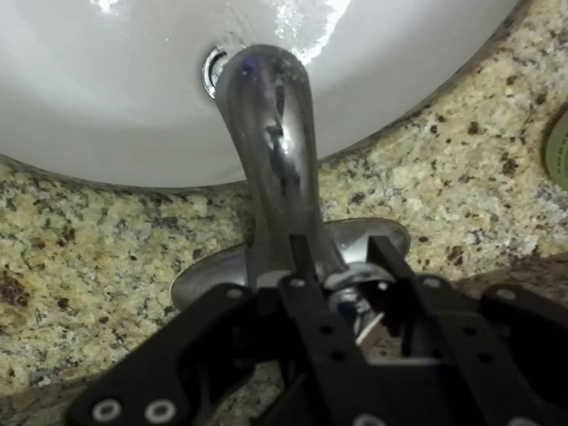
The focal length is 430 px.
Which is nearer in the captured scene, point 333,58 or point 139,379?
point 139,379

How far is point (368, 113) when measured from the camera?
0.294 metres

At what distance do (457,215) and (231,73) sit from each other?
0.192 meters

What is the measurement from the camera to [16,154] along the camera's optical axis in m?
0.260

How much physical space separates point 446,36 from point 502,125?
0.226ft

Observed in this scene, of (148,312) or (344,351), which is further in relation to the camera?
(148,312)

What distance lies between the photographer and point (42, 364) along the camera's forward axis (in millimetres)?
293

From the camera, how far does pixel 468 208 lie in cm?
29.9

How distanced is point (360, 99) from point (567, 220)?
170 millimetres

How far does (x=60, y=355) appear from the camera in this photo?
11.50 inches

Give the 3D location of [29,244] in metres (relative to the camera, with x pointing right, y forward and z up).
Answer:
(-0.156, 0.258, -0.019)

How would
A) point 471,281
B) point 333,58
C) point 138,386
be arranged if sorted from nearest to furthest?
point 138,386, point 471,281, point 333,58

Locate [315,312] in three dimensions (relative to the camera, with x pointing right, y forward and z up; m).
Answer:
(0.008, 0.107, -0.024)

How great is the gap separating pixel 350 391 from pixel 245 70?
0.453 ft

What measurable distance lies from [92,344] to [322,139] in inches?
8.27

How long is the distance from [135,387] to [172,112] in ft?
1.019

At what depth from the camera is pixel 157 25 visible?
34.3cm

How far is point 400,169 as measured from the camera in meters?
0.279

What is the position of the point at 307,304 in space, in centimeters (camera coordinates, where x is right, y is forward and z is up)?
(0.6, 11.4, -2.4)

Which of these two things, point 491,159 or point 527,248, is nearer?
point 491,159

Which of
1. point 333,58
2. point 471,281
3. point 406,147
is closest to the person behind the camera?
point 406,147

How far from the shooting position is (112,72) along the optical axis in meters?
0.337

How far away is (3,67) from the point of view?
0.291 meters
